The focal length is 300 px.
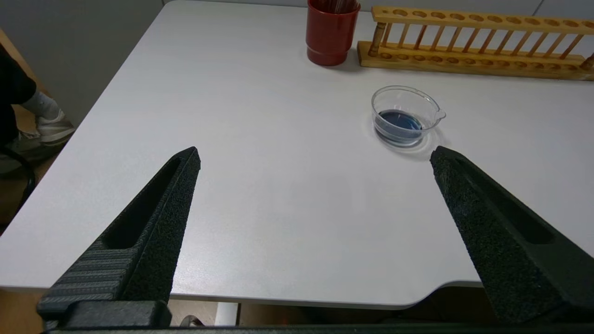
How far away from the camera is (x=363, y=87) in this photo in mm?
461

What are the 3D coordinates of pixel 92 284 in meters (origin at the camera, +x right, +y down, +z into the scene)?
(-0.045, 0.027, 0.066)

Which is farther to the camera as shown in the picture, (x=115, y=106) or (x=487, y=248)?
(x=115, y=106)

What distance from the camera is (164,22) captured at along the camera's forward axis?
560 millimetres

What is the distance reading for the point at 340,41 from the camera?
1.541 feet

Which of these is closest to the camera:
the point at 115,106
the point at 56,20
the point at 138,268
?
the point at 138,268

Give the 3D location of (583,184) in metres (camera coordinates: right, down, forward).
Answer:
(0.351, 0.024, 0.360)

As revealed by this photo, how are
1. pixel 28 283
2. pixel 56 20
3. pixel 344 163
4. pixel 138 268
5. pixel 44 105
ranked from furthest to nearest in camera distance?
pixel 44 105, pixel 56 20, pixel 344 163, pixel 28 283, pixel 138 268

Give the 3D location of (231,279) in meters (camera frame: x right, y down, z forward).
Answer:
(-0.057, 0.105, 0.273)

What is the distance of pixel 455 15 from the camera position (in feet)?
1.474

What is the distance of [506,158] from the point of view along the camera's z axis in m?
0.382

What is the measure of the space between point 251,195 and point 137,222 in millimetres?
250

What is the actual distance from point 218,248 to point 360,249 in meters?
0.140

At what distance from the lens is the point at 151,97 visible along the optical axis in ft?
1.404

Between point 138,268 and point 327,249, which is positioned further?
point 327,249

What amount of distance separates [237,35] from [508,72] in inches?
18.45

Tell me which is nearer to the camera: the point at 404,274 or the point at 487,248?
the point at 487,248

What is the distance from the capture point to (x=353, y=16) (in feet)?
1.452

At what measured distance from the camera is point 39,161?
1221 mm

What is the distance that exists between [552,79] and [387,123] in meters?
0.360

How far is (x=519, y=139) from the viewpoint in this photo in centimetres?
40.6

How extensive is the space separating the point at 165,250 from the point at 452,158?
10.3 cm
